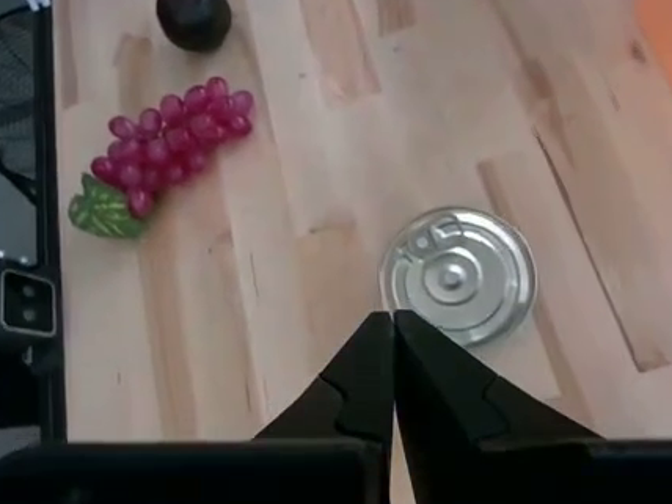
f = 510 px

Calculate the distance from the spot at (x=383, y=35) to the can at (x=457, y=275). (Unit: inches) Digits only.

7.9

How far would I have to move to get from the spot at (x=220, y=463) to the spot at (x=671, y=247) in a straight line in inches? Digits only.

13.2

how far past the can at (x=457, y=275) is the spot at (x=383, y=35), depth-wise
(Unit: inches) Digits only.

2.8

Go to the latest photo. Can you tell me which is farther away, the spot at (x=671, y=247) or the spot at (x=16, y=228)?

spot at (x=16, y=228)

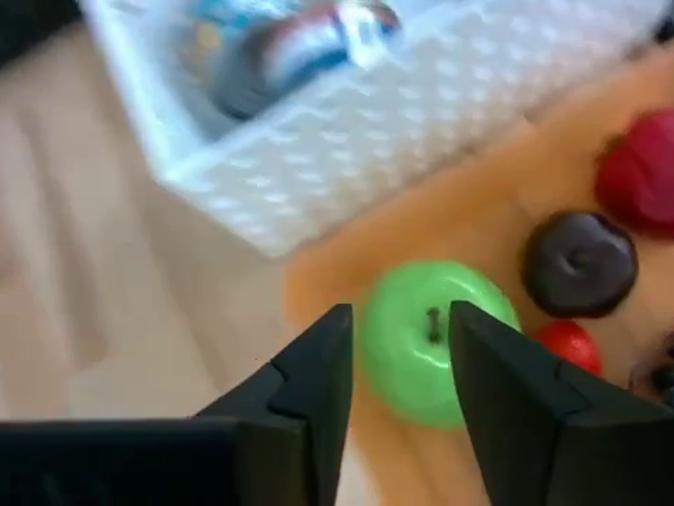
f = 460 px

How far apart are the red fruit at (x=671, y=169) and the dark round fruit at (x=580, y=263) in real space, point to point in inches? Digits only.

2.4

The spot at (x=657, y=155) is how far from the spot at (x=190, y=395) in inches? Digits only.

11.4

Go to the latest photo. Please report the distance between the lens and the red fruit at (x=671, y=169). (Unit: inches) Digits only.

7.9

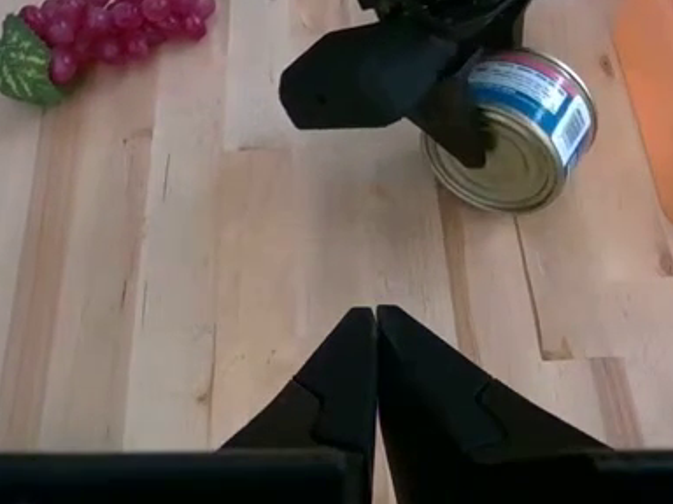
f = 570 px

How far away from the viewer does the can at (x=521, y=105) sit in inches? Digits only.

10.6

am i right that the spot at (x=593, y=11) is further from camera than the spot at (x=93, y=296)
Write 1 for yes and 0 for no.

1

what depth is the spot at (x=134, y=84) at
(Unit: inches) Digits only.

15.1

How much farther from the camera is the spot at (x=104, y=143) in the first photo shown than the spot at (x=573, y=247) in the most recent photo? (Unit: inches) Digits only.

3.7

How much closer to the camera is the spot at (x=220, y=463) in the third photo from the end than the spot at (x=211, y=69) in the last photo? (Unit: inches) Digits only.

13.9

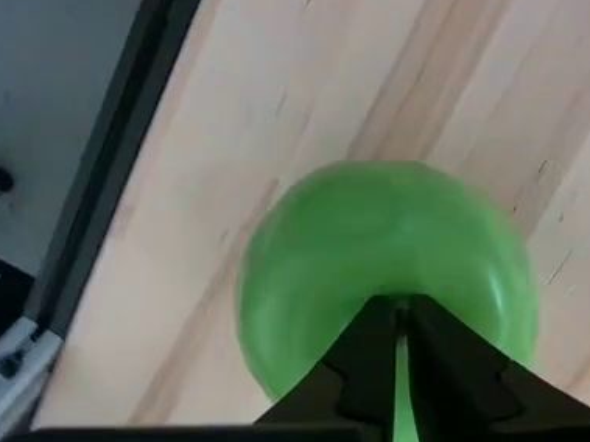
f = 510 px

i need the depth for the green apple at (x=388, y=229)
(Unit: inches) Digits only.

4.5

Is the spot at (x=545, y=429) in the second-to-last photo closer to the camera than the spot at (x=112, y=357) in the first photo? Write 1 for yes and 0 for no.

1

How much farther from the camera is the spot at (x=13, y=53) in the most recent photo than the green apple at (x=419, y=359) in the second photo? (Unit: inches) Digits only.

39.3

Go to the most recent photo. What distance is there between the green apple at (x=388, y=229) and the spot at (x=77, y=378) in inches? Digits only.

6.7

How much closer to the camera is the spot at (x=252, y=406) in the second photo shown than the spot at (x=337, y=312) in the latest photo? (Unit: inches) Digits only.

2.1

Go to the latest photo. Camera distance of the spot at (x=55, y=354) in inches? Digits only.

8.8

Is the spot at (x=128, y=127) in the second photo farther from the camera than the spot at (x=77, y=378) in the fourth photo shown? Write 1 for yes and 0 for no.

1

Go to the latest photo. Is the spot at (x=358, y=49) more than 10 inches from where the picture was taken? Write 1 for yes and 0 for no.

0

